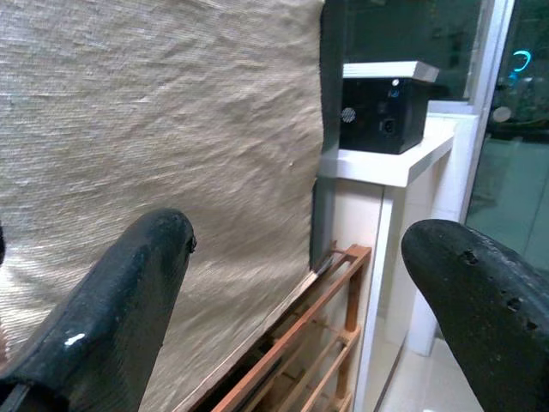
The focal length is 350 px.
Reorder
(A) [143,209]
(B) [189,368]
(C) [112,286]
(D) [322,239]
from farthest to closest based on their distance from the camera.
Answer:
1. (D) [322,239]
2. (B) [189,368]
3. (A) [143,209]
4. (C) [112,286]

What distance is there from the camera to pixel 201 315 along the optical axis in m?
0.278

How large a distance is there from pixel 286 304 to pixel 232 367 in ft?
0.323

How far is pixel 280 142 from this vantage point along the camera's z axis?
32.7 cm

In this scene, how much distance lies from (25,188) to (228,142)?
0.445 feet

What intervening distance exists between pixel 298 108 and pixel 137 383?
311 millimetres

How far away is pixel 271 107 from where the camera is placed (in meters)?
0.307

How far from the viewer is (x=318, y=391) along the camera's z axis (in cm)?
54.5

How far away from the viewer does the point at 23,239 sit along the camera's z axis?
0.594 feet

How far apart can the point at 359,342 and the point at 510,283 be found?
0.691m

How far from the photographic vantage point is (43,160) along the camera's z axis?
0.578 ft

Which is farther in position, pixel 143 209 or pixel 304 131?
pixel 304 131

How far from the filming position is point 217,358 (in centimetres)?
30.3

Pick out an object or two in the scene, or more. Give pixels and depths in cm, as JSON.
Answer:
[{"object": "black box", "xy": [382, 112], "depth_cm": 62.9}, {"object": "beige cloth", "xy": [153, 112], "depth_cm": 21.1}]

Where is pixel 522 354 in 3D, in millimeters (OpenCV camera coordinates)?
(44, 28, 61)

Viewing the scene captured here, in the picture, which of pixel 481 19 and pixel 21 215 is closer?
pixel 21 215

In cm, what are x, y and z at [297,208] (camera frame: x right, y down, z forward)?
(2.5, 1.1, 38.5)

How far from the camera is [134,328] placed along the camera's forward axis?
0.064 metres
